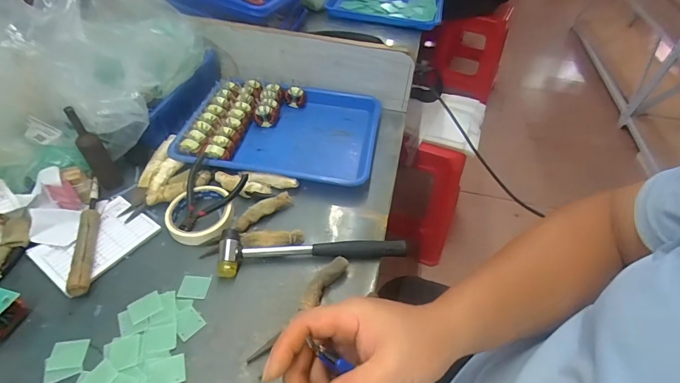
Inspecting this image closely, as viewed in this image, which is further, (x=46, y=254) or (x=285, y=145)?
(x=285, y=145)

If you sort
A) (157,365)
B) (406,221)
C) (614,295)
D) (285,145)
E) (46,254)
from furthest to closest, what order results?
1. (406,221)
2. (285,145)
3. (46,254)
4. (157,365)
5. (614,295)

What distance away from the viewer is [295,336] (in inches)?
10.48

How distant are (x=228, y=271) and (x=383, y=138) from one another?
0.367 m

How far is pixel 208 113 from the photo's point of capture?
63.4cm

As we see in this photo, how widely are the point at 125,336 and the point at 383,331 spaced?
315 millimetres

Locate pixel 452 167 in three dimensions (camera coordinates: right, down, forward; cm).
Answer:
(34.4, -7.4, 109.7)

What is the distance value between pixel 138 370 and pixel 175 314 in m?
0.066

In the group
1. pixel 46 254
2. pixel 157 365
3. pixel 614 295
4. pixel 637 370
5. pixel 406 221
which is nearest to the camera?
pixel 637 370

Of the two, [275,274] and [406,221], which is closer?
[275,274]

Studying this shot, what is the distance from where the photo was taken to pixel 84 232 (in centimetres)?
47.0

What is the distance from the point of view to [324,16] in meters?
1.005

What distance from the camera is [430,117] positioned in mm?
1112

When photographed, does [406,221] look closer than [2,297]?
No

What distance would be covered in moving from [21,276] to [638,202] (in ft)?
2.276

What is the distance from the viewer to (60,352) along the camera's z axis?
0.398 meters

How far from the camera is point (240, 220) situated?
1.672 feet

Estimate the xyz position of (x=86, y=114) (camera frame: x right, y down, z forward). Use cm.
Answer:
(-34.1, -10.3, 48.3)

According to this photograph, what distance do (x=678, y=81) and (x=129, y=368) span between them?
2591 millimetres

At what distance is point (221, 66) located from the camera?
29.51 inches

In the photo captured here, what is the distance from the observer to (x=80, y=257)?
45.0 centimetres

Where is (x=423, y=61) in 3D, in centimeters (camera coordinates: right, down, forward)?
(60.0, -92.5, 257.3)

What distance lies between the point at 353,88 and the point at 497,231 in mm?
1131
